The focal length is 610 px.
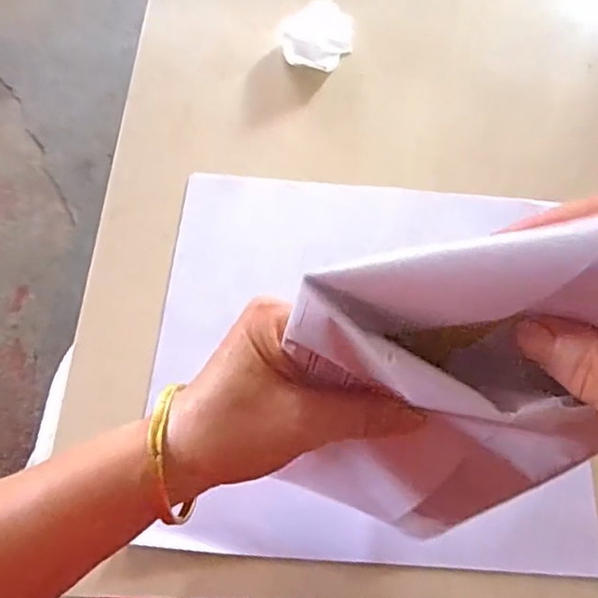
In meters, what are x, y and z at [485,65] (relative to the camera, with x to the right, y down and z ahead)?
(0.208, -0.260, 0.671)

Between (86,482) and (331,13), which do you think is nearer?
(86,482)

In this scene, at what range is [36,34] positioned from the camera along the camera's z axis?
147.7 centimetres

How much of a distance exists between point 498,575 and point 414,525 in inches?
4.38

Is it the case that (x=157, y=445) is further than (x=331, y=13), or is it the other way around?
(x=331, y=13)

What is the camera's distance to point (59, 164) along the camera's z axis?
52.09 inches

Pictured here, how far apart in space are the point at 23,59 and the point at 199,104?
1.090 m

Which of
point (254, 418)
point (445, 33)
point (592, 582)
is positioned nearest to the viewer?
point (254, 418)

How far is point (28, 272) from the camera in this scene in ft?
4.109

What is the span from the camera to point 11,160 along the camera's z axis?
1351 millimetres

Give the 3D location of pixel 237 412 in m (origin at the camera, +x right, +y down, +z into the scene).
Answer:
(-0.025, 0.048, 0.256)

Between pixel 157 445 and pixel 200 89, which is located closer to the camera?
pixel 157 445

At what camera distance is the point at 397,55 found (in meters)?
0.620

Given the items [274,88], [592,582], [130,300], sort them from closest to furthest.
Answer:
[592,582] < [130,300] < [274,88]

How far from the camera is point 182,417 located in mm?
265

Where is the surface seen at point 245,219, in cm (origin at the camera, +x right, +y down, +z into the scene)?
(-4.4, -6.6, 50.9)

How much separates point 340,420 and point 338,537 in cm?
19.3

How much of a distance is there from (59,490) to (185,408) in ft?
0.237

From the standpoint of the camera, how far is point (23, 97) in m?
1.432

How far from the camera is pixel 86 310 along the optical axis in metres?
0.488

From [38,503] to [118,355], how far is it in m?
0.222

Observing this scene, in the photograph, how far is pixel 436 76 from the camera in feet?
2.106

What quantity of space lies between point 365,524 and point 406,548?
1.50 inches
